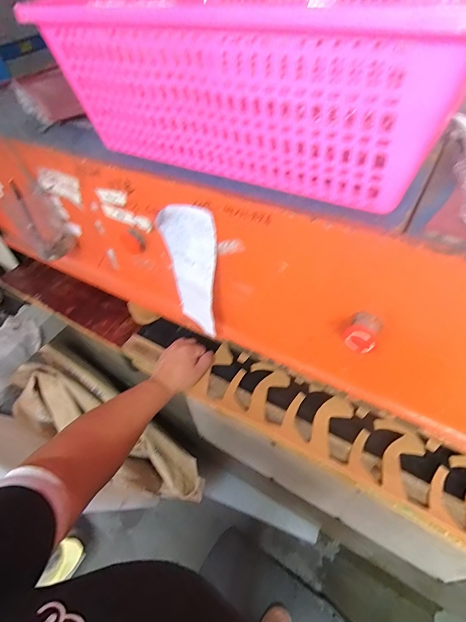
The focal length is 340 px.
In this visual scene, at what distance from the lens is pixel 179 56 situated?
32.6cm

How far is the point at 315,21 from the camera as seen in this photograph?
248 millimetres

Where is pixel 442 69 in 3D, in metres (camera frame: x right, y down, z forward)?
(0.144, -0.165, 0.236)

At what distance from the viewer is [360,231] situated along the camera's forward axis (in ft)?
1.080

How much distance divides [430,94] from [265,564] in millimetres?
1391

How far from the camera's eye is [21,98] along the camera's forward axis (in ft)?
2.437

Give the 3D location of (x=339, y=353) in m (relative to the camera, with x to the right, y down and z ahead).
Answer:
(0.144, 0.058, 0.466)

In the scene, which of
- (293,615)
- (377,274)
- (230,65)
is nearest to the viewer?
(230,65)

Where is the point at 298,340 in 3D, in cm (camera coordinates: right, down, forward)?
(9.3, 4.2, 49.5)

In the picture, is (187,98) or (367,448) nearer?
(187,98)

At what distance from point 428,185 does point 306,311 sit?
0.199 metres

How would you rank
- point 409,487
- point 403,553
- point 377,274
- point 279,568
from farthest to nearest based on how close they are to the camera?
point 279,568
point 403,553
point 409,487
point 377,274

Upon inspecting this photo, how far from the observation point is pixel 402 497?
1.397 feet

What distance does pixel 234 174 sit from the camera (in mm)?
414

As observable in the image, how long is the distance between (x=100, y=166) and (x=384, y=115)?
0.365m

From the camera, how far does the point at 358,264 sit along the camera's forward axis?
0.361 metres

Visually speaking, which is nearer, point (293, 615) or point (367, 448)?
point (367, 448)

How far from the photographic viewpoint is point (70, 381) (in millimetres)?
1112

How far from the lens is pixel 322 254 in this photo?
1.229 ft

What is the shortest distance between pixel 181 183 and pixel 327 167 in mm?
175

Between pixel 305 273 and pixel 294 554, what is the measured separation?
119.6 cm

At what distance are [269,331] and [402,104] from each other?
0.327 m

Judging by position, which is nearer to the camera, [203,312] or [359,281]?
[359,281]
